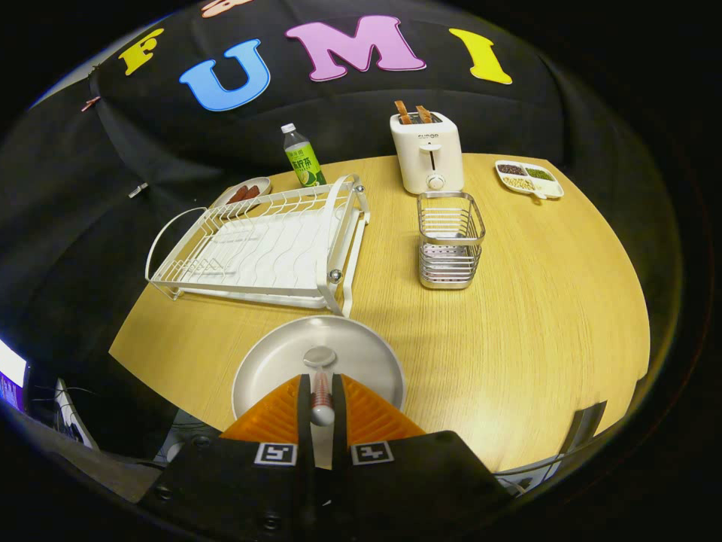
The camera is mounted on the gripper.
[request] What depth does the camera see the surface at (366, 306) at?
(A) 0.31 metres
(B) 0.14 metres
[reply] (A) 0.31 metres
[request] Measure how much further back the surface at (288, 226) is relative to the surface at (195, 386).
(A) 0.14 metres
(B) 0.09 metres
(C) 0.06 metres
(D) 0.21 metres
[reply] (D) 0.21 metres
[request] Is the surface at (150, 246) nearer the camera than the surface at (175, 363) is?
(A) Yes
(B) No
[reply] (B) No
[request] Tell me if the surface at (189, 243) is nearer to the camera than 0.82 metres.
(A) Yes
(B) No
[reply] (A) Yes
